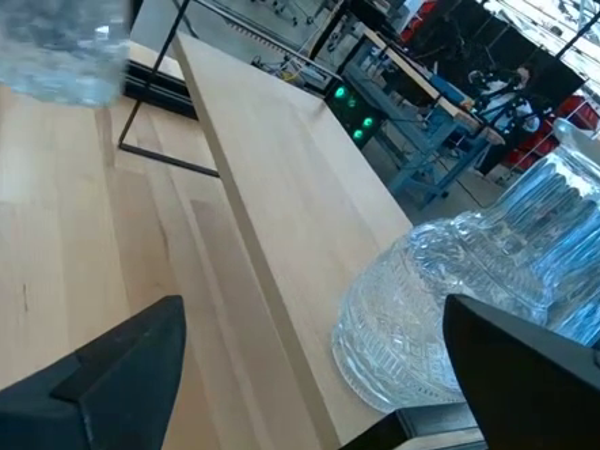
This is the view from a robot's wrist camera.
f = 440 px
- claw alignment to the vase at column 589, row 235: 108 millimetres to the right, 1 millimetre up.
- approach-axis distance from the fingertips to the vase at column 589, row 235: 57 millimetres.
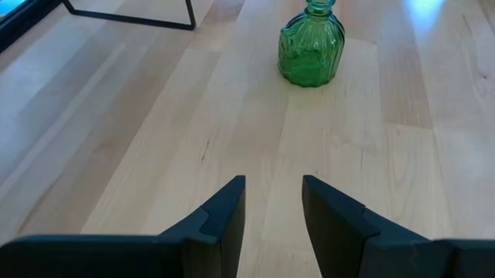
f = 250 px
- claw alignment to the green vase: 49 millimetres to the right, 66 millimetres up.
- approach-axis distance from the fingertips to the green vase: 161 millimetres.
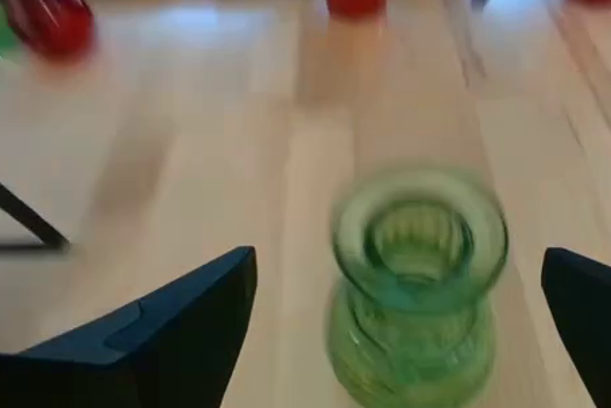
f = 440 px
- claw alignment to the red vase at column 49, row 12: 279 millimetres to the left, 70 millimetres up.
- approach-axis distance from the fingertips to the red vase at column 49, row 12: 307 millimetres.
